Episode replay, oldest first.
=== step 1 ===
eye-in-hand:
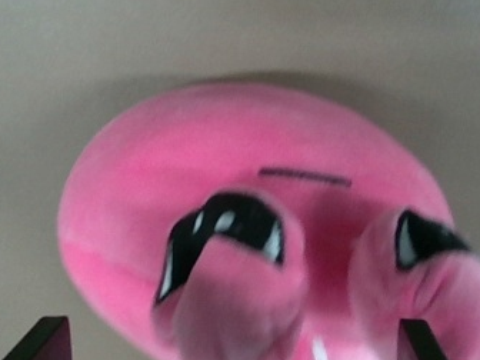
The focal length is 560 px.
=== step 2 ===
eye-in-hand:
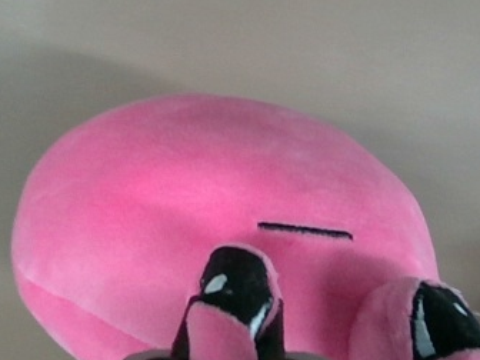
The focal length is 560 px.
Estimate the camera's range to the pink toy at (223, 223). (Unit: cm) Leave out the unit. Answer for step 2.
18.9
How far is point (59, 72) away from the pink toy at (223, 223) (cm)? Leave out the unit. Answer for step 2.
23.4
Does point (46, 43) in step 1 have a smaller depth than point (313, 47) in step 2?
Yep
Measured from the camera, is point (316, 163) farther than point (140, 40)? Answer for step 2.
Nope
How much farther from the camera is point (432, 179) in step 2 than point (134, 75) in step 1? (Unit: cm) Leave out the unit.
13.0
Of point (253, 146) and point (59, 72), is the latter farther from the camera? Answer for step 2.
Yep
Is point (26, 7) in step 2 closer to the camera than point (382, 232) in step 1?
Nope
